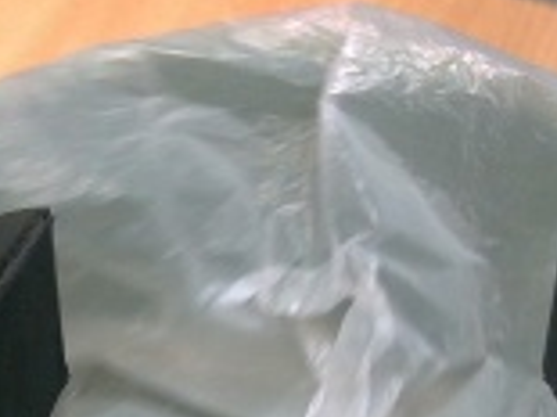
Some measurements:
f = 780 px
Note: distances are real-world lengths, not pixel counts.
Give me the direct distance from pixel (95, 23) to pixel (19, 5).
~5.2 cm

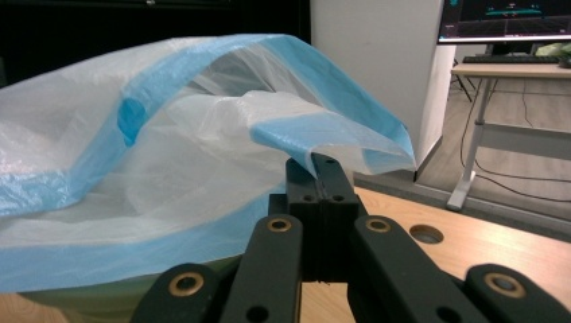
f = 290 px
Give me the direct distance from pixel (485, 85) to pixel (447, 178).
~60.3 cm

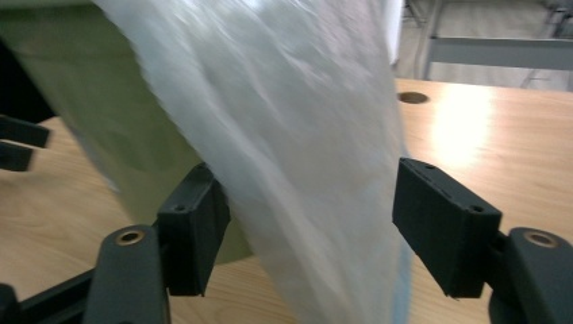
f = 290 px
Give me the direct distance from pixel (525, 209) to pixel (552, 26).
~410.1 cm

